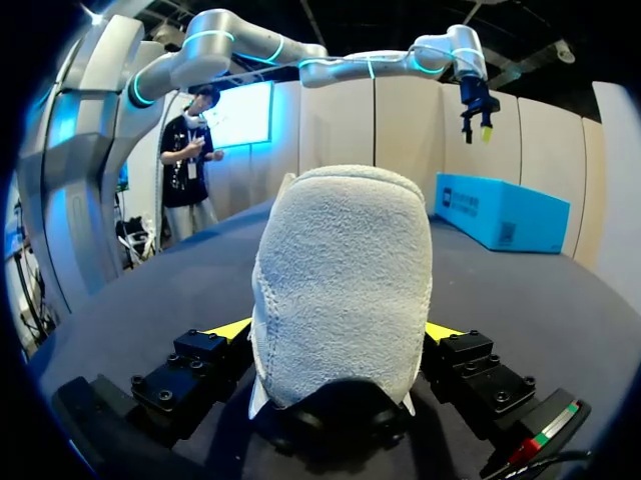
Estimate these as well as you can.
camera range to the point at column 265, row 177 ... 191.3 cm.
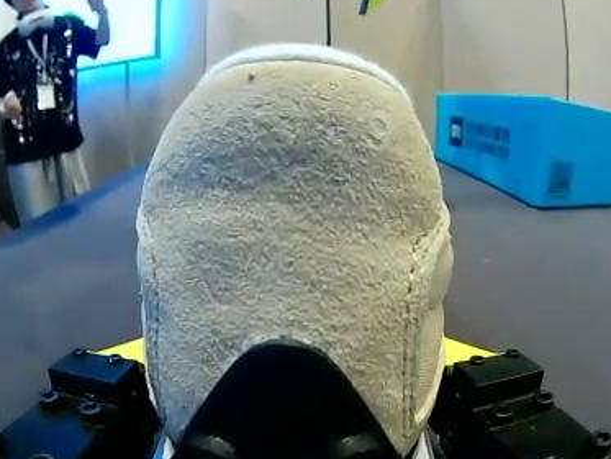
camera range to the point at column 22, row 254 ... 24.9 cm.
